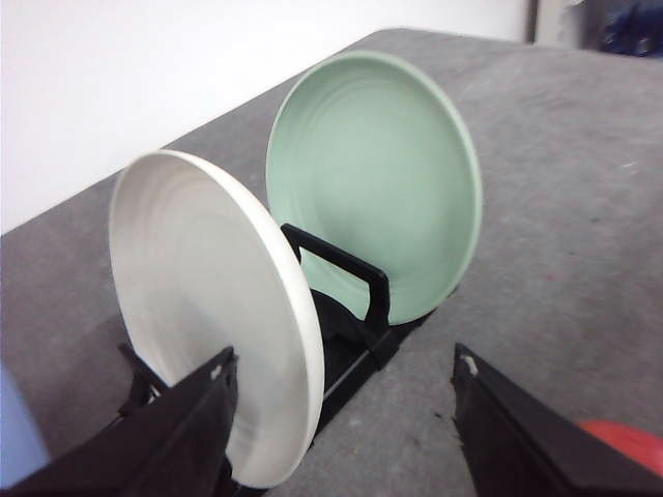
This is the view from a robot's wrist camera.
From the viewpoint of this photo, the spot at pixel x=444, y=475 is 29.8 centimeters away.
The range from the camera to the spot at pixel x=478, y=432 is 10.3 centimeters.
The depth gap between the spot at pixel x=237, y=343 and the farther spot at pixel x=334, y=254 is 5.2 centimeters.
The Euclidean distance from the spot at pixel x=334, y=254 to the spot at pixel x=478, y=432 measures 25.4 centimeters.
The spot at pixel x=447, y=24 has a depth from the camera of 102.1 centimeters.
